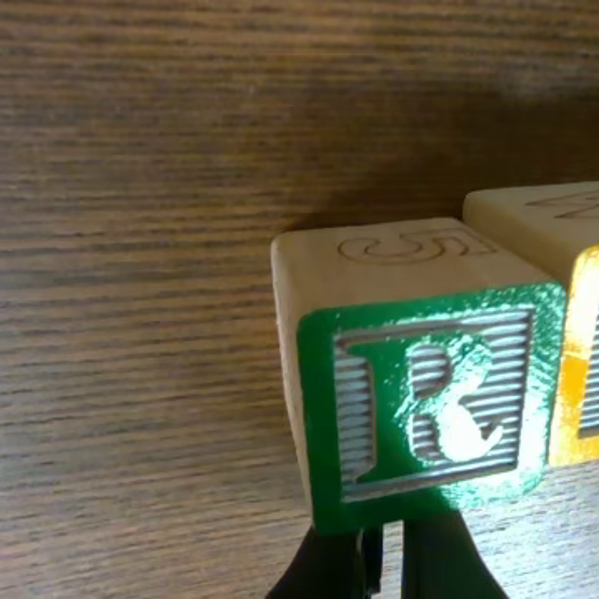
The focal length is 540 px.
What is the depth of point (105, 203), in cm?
7.4
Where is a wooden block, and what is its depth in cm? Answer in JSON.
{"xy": [423, 316], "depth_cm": 5.7}
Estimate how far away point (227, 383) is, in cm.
8.8
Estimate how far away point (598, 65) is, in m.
0.08
